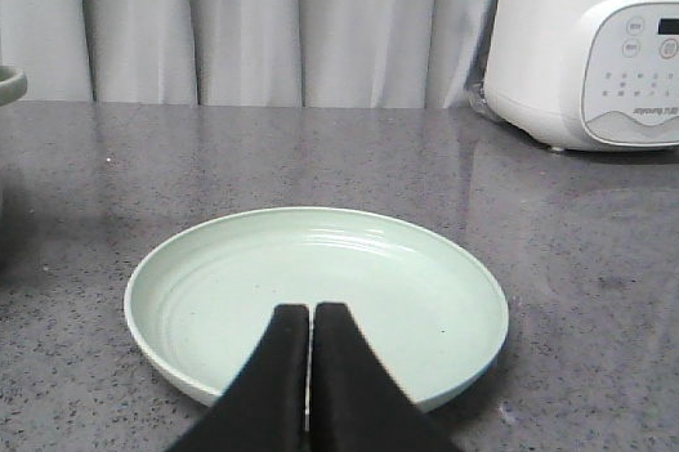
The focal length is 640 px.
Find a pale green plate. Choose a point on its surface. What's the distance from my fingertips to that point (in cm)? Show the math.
Where the fingertips would meet: at (316, 349), depth ≈ 12.0 cm
Pale green plate: at (429, 307), depth ≈ 36.5 cm
Ahead = object depth − fingertip depth = 36.5 − 12.0 = 24.5 cm
Right of the fingertips ≈ 6.5 cm
Down from the fingertips ≈ 3.7 cm
Distance = √(ahead² + right² + down²) = √(24.5² + 6.5² + 3.7²) = 25.6 cm
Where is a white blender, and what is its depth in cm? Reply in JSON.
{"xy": [606, 57], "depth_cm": 58.4}
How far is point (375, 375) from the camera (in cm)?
9.0
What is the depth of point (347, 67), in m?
0.80
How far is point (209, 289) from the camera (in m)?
0.37
